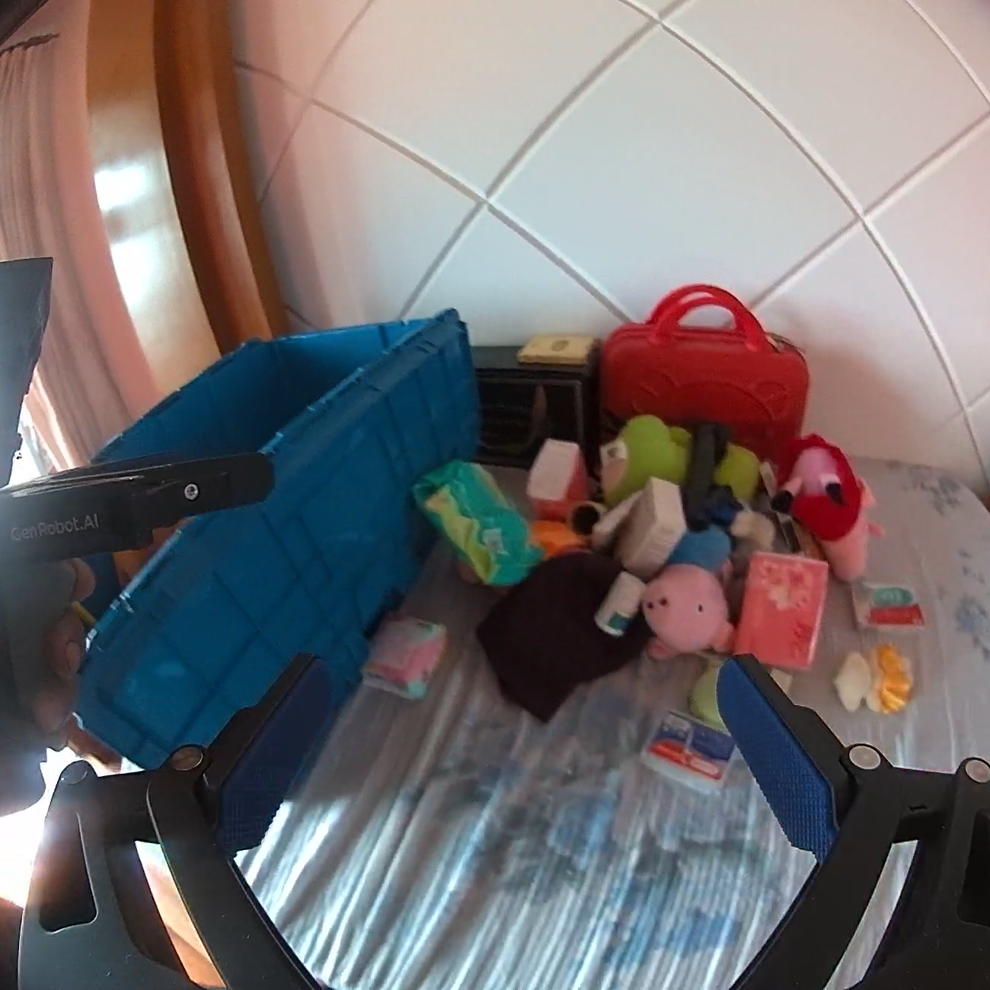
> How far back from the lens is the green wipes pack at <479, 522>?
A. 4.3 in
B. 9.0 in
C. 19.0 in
C
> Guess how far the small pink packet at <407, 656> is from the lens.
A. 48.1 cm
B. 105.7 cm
A
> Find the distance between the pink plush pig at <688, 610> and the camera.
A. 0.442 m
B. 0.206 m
A
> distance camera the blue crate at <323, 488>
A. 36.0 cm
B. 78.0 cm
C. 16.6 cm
A
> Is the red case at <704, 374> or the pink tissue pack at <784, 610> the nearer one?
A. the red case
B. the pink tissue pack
B
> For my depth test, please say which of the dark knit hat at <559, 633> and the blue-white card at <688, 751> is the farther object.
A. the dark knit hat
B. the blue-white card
A
